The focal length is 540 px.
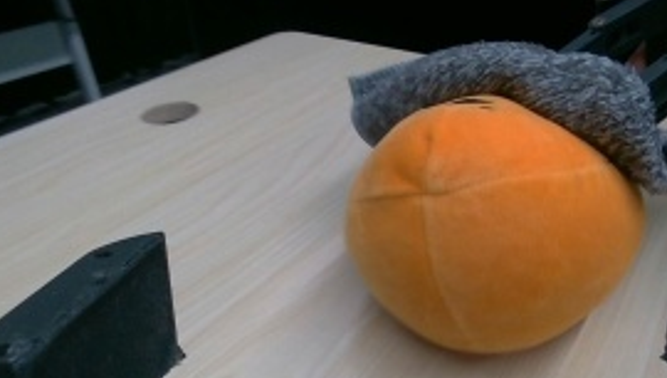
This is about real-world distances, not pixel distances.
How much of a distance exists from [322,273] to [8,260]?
185mm

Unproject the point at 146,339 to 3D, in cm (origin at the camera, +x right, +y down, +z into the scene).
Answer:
(-2.9, 2.3, 8.4)

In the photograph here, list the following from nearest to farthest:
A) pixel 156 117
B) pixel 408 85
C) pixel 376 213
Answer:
pixel 376 213 → pixel 408 85 → pixel 156 117

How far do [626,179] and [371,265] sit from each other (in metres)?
0.11

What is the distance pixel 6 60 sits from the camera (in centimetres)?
184.7

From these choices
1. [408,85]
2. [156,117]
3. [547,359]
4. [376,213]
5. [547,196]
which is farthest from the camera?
[156,117]

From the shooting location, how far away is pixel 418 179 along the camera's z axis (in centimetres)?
19.5

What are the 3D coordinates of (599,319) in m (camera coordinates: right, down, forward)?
(0.130, 0.064, 0.249)

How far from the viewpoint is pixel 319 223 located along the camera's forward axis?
334 mm

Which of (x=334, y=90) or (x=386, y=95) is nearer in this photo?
(x=386, y=95)

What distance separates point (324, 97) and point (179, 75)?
174 mm

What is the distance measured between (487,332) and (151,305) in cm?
14.6

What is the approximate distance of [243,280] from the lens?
292 mm

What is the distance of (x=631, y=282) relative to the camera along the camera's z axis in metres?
0.27

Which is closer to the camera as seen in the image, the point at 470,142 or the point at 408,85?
the point at 470,142

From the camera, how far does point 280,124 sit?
457 mm

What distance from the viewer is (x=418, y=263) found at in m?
0.20

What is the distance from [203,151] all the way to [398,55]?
26.6 centimetres

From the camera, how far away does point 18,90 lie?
2044 millimetres

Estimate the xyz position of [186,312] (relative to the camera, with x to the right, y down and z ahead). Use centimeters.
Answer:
(-7.4, 6.3, 27.5)

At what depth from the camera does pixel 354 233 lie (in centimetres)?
22.3

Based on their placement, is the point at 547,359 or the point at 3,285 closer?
the point at 547,359

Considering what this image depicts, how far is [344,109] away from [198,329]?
0.26m
